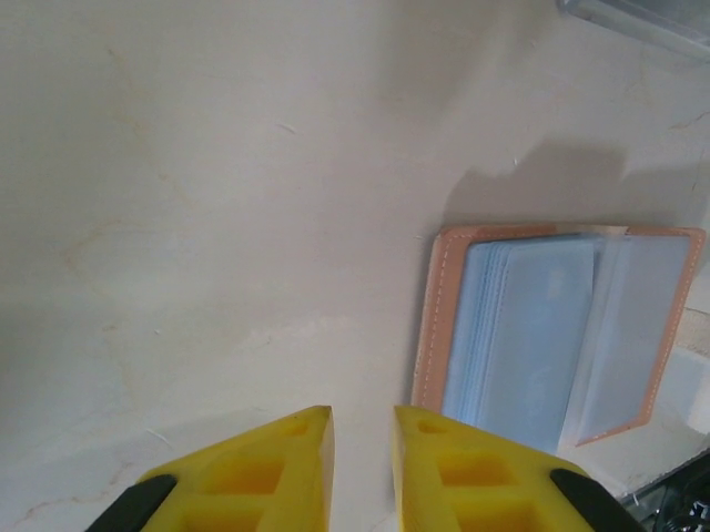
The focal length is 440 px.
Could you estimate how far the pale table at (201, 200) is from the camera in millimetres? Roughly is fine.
94

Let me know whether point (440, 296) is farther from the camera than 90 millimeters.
yes

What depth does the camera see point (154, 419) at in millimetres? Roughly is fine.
102

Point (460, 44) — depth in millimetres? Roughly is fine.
118

